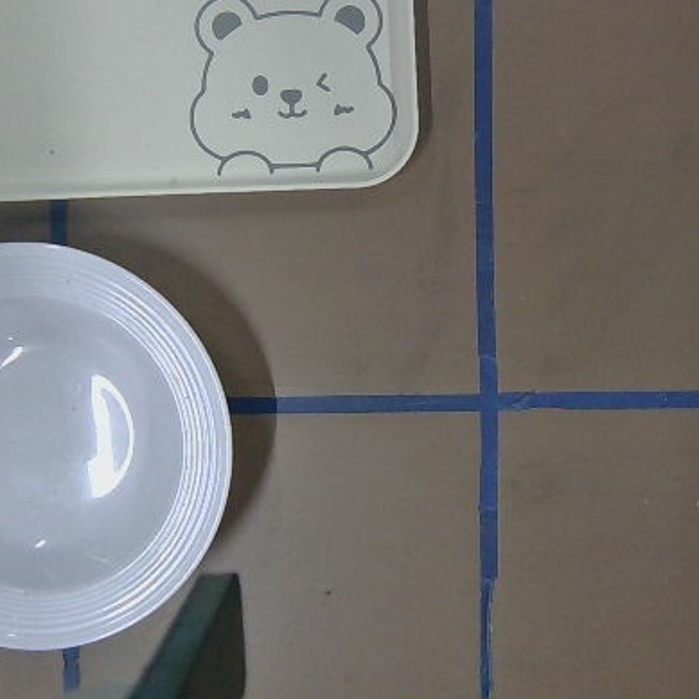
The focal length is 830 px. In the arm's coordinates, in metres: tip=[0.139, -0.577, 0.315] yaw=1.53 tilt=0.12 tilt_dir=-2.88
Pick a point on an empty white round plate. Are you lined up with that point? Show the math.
Empty white round plate: at (31, 475)
Spot straight below the gripper: (474, 400)
Gap right in the image ≈ -0.255 m
Gap up in the image ≈ -0.038 m
Image right, in the arm's axes = (cos(yaw), sin(yaw)) = (cos(1.53), sin(1.53)) = (0.041, 0.999)
Image up, in the arm's axes = (-sin(yaw), cos(yaw)) = (-0.999, 0.041)
Move = gap right × image right + gap up × image up = -0.255 × (0.041, 0.999) + (-0.038) × (-0.999, 0.041) = (0.028, -0.256) m
New position = tip + move = (0.139, -0.577) + (0.028, -0.256) = (0.167, -0.833) m
Distance to move = √(0.028² + (-0.256)²) = 0.258 m
Lined up (within 0.02 m)? 0.258 ≥ 0.02, so no
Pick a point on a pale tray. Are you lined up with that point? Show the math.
Pale tray: at (67, 35)
Spot straight below the gripper: (474, 400)
Gap right in the image ≈ -0.225 m
Gap up in the image ≈ 0.211 m
Image right, in the arm's axes = (cos(yaw), sin(yaw)) = (cos(1.53), sin(1.53)) = (0.041, 0.999)
Image up, in the arm's axes = (-sin(yaw), cos(yaw)) = (-0.999, 0.041)
Move = gap right × image right + gap up × image up = -0.225 × (0.041, 0.999) + 0.211 × (-0.999, 0.041) = (-0.220, -0.216) m
New position = tip + move = (0.139, -0.577) + (-0.220, -0.216) = (-0.081, -0.793) m
Distance to move = √((-0.220)² + (-0.216)²) = 0.308 m
Lined up (within 0.02 m)? 0.308 ≥ 0.02, so no
